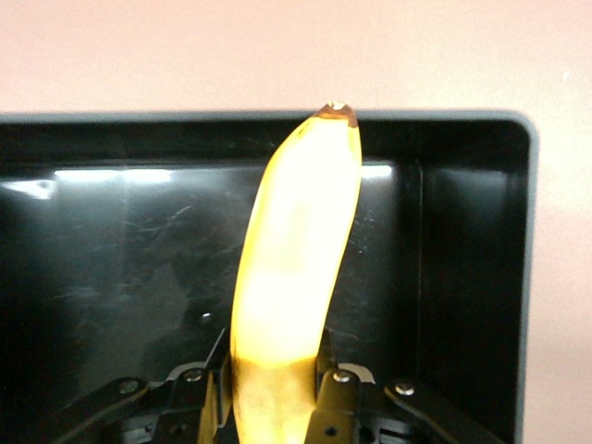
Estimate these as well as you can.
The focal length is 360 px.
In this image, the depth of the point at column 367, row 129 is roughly 17 cm.
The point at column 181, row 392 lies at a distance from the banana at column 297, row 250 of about 6 cm.
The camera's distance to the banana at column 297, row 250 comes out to 12 cm.
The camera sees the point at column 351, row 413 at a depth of 9 cm.
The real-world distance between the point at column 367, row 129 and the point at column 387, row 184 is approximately 8 cm.
